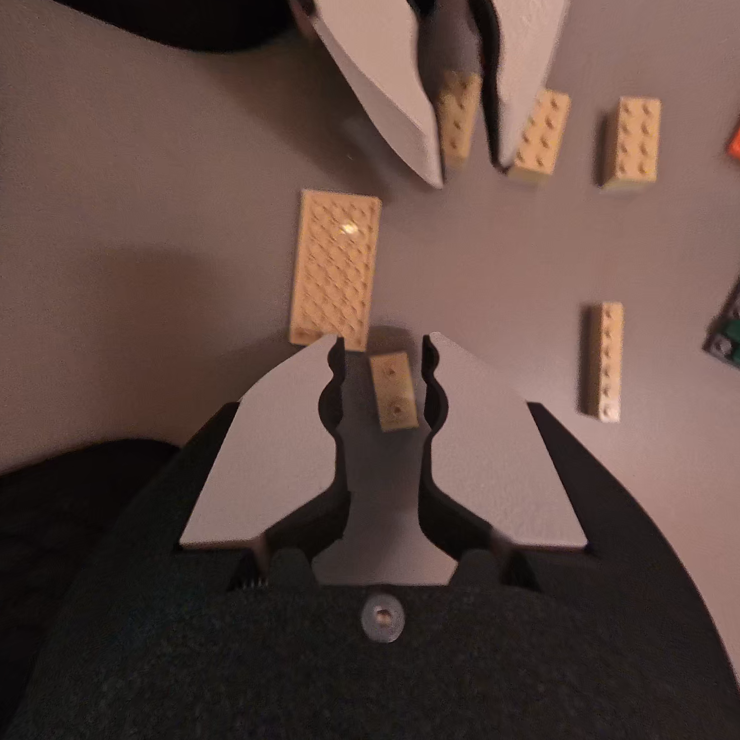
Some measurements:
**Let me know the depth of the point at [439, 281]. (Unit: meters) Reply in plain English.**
The point at [439, 281] is at a depth of 0.157 m.

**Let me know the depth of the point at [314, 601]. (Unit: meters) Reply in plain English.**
The point at [314, 601] is at a depth of 0.052 m.

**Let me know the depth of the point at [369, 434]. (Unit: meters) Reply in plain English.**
The point at [369, 434] is at a depth of 0.162 m.

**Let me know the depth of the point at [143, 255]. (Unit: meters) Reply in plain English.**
The point at [143, 255] is at a depth of 0.161 m.

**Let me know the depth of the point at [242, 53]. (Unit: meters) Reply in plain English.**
The point at [242, 53] is at a depth of 0.155 m.

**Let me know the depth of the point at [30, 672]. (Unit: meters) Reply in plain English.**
The point at [30, 672] is at a depth of 0.149 m.

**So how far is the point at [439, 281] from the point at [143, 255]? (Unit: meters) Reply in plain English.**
The direct distance between the point at [439, 281] and the point at [143, 255] works out to 0.129 m.

